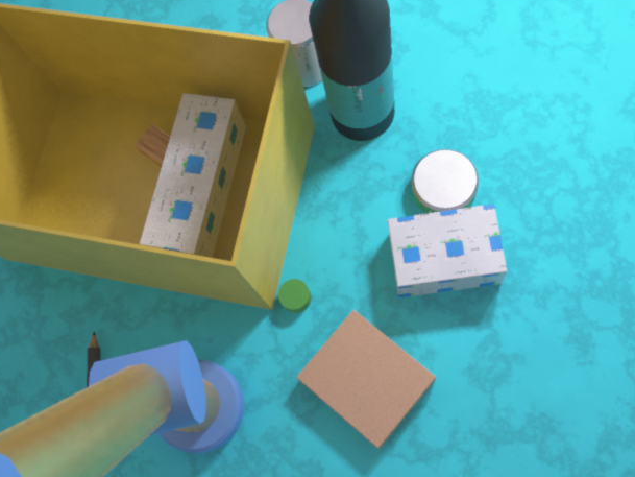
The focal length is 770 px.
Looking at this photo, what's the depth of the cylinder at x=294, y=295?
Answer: 958 millimeters
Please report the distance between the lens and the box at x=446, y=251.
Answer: 912 millimeters
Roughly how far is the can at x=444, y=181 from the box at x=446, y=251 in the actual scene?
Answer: 103 millimeters
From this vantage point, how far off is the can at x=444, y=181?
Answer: 967 millimeters
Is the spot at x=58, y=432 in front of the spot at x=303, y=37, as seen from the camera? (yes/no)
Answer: yes
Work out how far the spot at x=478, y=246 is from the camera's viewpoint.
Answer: 909 millimeters
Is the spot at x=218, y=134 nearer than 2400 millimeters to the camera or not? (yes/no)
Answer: yes
